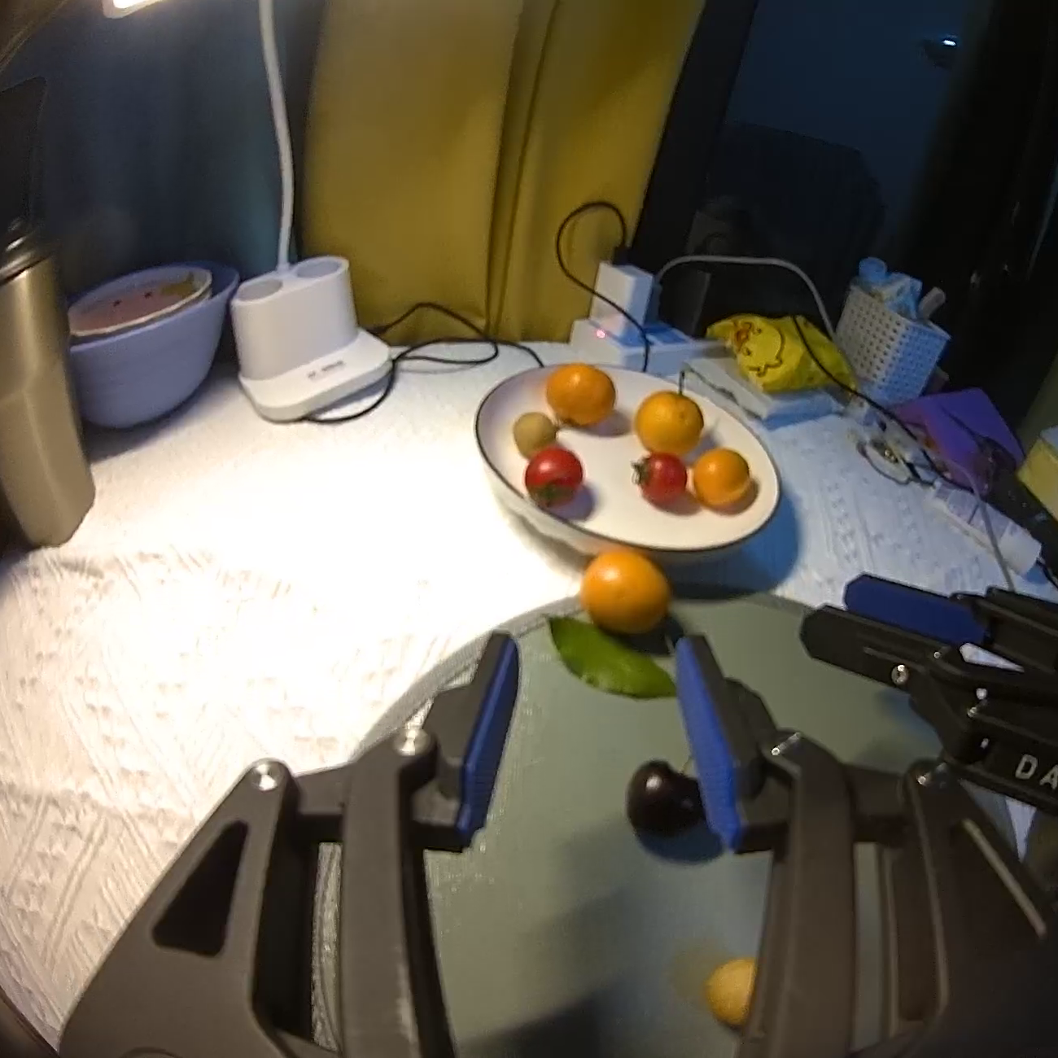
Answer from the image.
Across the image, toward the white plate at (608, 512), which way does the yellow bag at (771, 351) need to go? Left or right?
Left
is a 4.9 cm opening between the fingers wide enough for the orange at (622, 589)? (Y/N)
Y
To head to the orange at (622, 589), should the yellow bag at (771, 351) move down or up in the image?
Down
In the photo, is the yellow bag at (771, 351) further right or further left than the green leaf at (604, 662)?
Right
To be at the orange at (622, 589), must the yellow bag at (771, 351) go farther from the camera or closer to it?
Closer
